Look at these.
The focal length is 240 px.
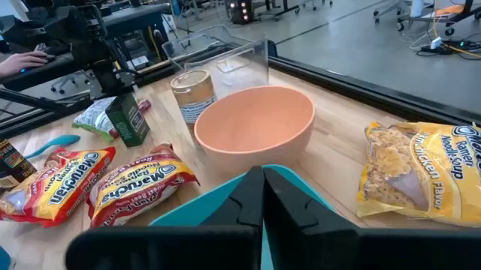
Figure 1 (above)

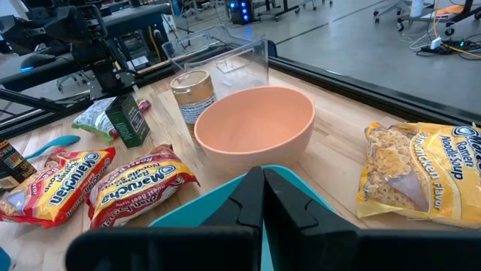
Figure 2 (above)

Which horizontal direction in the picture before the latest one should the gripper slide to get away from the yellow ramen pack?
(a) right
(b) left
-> b
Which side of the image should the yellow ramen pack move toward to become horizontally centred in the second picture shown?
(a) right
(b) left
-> b
